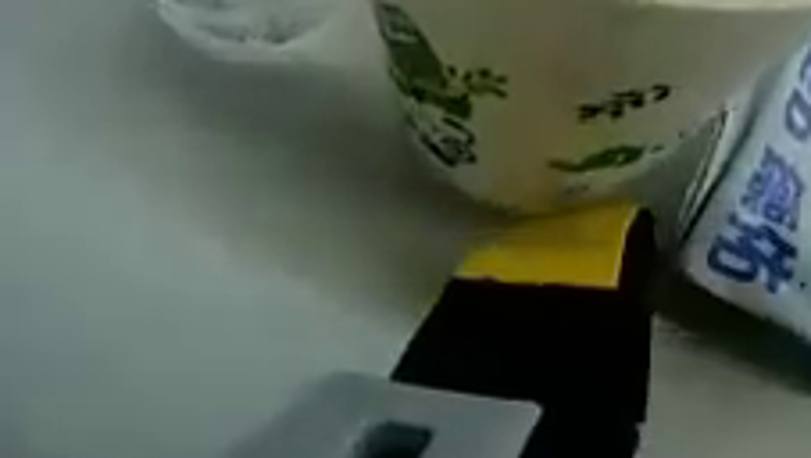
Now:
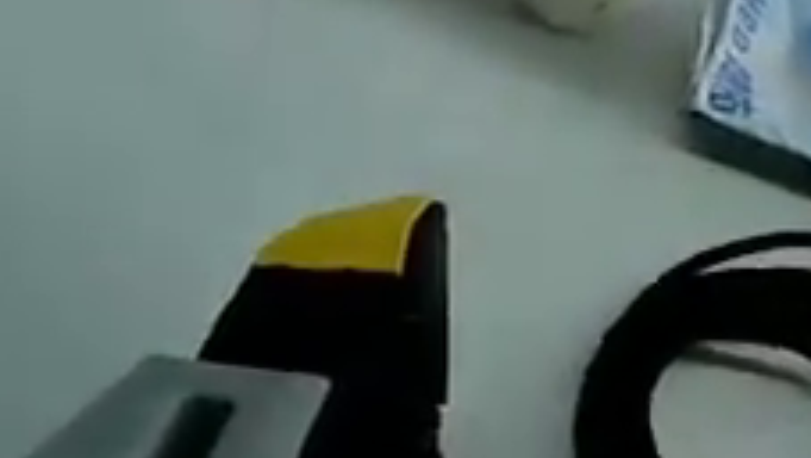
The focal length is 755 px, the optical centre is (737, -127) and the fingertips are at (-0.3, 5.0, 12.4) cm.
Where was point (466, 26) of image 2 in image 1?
[319, 205]
